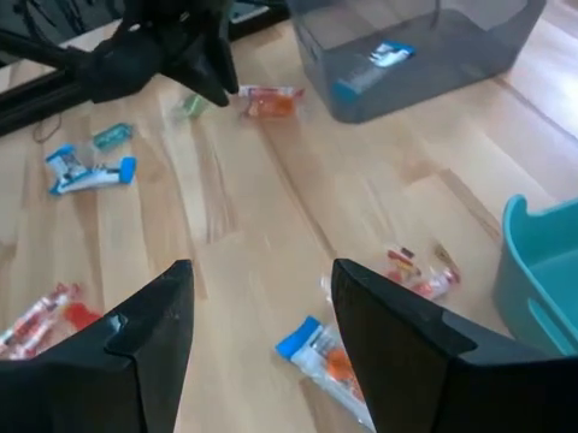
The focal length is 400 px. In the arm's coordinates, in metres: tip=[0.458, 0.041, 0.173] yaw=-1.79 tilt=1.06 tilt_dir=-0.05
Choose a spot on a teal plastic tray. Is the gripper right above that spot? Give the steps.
Teal plastic tray: at (560, 270)
Going straight down, the gripper lands at: (336, 412)
Gap right in the image ≈ 0.151 m
Gap up in the image ≈ 0.073 m
Image right, in the arm's axes = (cos(yaw), sin(yaw)) = (cos(-1.79), sin(-1.79)) = (-0.217, -0.976)
Image up, in the arm's axes = (-sin(yaw), cos(yaw)) = (0.976, -0.217)
Move = gap right × image right + gap up × image up = 0.151 × (-0.217, -0.976) + 0.073 × (0.976, -0.217) = (0.038, -0.163) m
Target = tip + move = (0.458, 0.041) + (0.038, -0.163) = (0.496, -0.122) m
Length of the move = √(0.038² + (-0.163)²) = 0.167 m
Lined up (within 0.02 m)? 0.167 ≥ 0.02, so no
